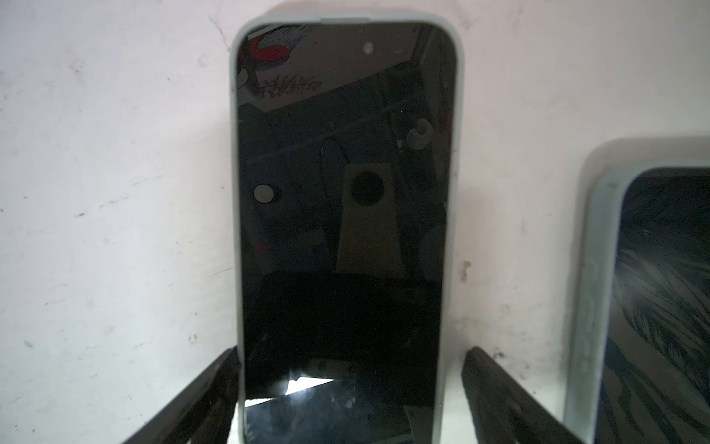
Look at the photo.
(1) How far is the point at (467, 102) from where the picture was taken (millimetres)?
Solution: It's 86 mm away.
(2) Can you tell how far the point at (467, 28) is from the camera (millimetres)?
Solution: Around 84 mm.
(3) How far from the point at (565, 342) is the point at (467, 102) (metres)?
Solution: I get 0.090 m.
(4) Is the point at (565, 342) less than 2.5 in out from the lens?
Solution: nope
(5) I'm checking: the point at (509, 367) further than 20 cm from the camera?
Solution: nope
